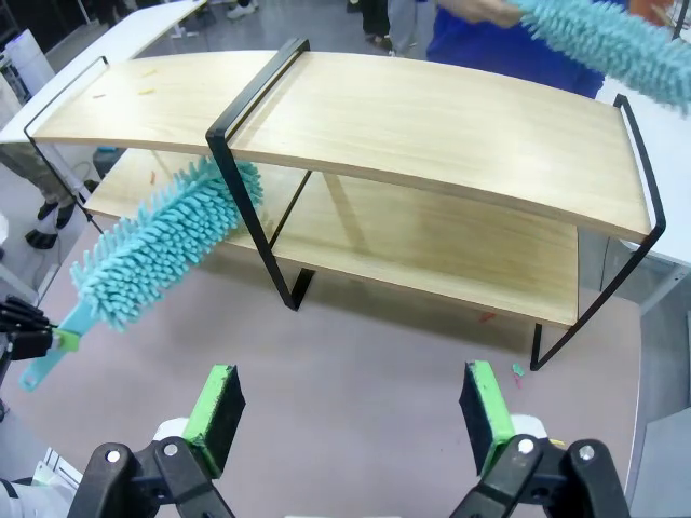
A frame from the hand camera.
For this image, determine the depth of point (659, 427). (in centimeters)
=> 108.4
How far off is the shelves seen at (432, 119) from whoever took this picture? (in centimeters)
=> 34.5
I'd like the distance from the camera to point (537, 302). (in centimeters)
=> 42.8
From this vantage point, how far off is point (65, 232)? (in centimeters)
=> 201.7
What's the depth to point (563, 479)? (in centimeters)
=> 7.7
